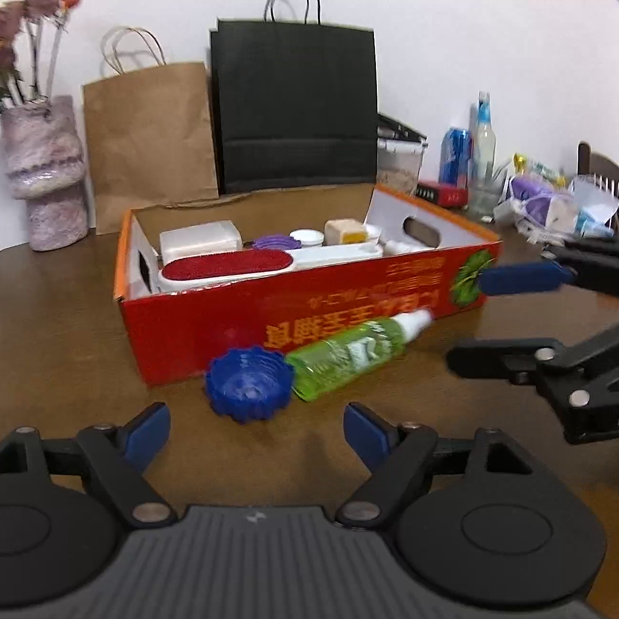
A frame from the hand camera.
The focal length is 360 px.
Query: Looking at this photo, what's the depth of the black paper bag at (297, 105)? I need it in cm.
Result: It's about 47.2 cm away.
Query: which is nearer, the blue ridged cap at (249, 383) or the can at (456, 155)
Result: The blue ridged cap is nearer.
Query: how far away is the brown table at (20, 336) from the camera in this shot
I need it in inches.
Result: Roughly 11.7 in.
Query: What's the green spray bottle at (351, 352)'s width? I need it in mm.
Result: Probably around 32 mm.
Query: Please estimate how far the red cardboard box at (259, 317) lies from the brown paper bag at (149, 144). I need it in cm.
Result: Around 41.6 cm, point to point.
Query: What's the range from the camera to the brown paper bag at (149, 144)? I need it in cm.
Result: About 49.5 cm from the camera.
